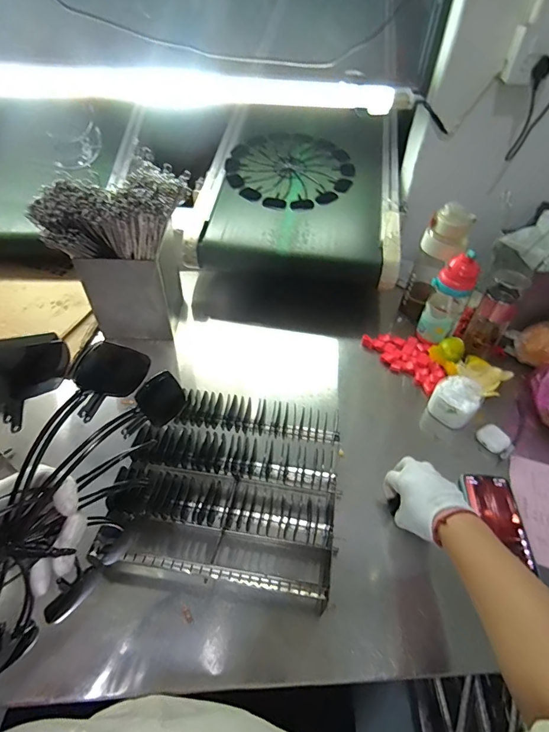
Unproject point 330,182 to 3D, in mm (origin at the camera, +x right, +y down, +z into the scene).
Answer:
(142, -466, 1000)

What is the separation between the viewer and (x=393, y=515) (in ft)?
1.942

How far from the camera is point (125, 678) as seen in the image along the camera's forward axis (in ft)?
1.909

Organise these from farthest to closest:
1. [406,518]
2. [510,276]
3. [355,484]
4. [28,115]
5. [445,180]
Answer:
[355,484] > [28,115] > [445,180] > [510,276] > [406,518]

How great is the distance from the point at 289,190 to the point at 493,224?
0.479 meters

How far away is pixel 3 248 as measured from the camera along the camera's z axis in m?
0.927

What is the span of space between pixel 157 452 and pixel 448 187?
0.878m

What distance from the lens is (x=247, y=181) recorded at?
39.18 inches

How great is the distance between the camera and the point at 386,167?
1.021m

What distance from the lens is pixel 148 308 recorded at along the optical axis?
2.562ft

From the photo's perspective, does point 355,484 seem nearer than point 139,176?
No

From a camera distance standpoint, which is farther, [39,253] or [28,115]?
[28,115]

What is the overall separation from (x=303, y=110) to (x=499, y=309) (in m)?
0.785

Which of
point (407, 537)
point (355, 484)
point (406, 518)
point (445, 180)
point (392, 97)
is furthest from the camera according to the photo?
point (355, 484)

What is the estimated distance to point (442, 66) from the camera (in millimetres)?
801

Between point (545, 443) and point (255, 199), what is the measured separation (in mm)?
812

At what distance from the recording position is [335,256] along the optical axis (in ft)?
2.900

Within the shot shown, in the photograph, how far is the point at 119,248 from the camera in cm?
67.8

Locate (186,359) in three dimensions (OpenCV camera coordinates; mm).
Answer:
(-228, -16, 1023)

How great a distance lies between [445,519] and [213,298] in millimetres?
764

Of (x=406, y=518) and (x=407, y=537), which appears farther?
(x=407, y=537)

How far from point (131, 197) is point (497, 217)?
2.508 feet

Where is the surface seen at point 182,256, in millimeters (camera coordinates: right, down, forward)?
(-206, -245, 881)
